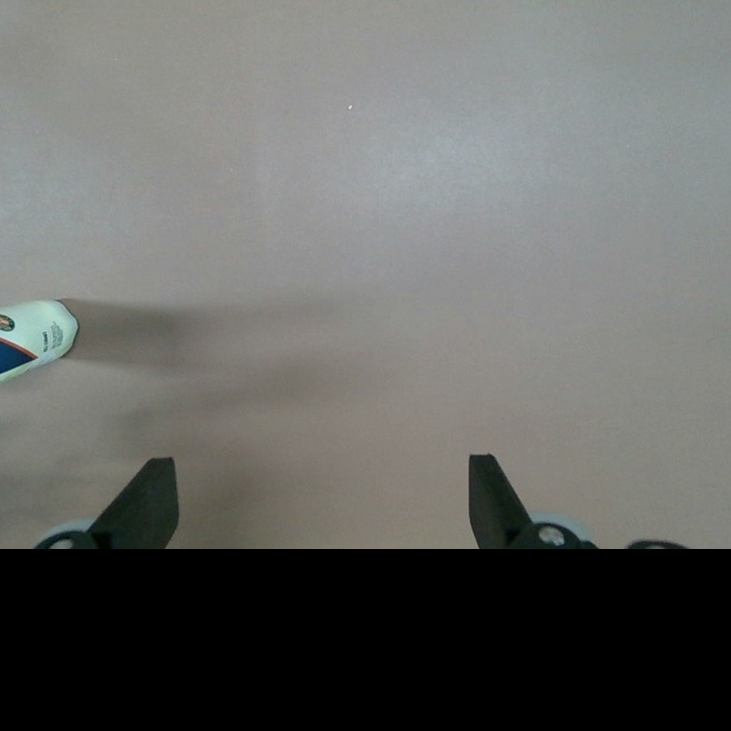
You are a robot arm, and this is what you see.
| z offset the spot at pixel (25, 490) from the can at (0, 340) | 15 cm |
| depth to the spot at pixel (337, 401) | 60 cm |
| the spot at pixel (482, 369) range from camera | 60 cm |
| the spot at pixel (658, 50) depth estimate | 57 cm |
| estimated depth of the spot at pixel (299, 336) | 59 cm |
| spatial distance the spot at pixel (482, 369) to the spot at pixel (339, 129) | 33 cm |
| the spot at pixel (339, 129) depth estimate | 57 cm |
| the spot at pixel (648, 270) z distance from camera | 59 cm |
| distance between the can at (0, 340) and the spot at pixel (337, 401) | 35 cm |
